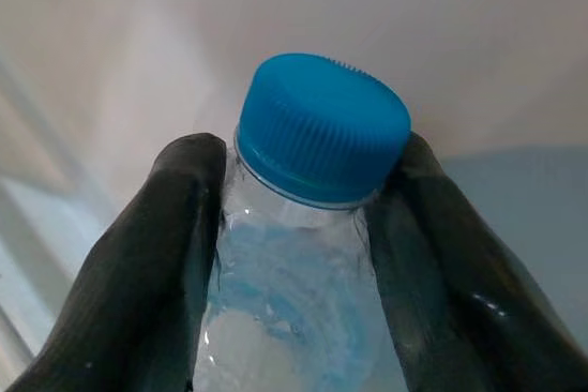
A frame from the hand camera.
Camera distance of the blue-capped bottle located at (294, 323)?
roughly 9.8 centimetres
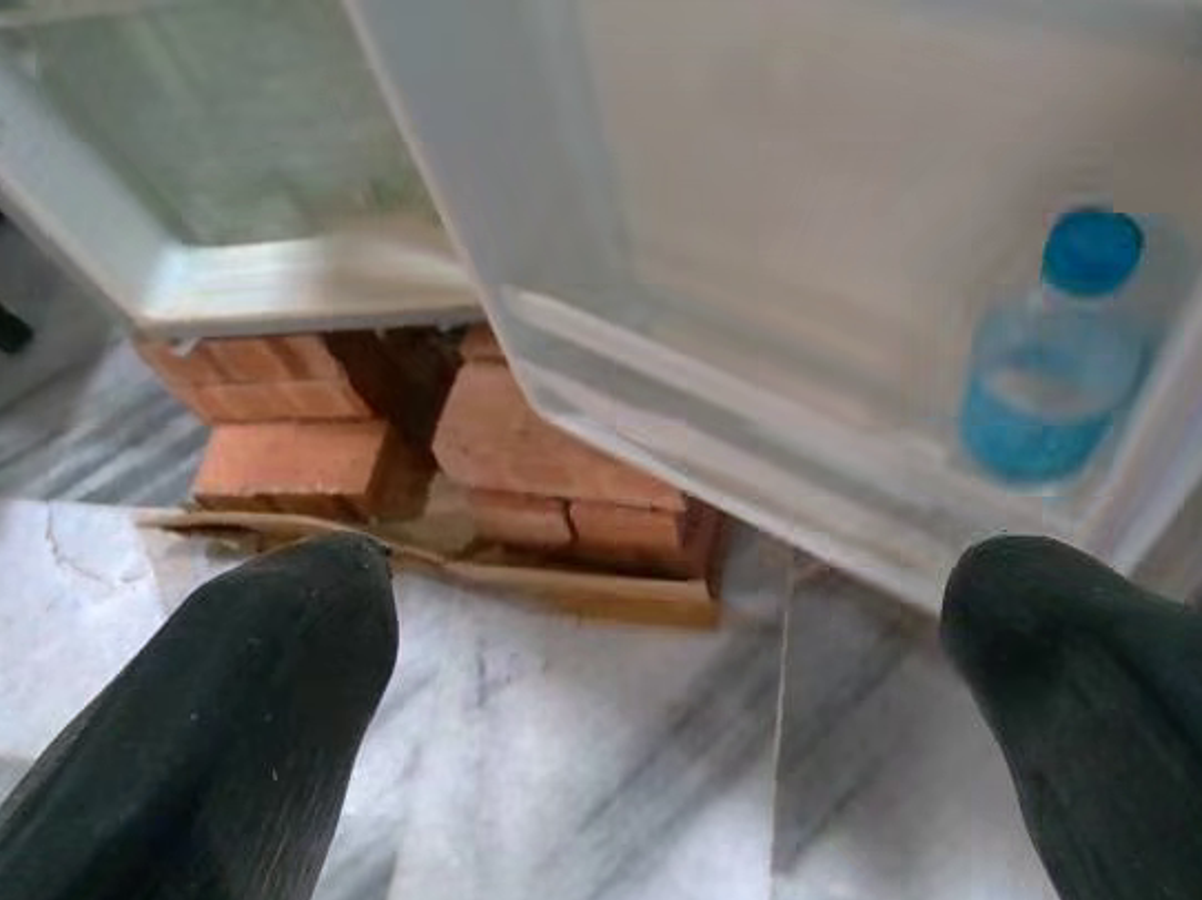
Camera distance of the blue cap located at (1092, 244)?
roughly 28.4 centimetres
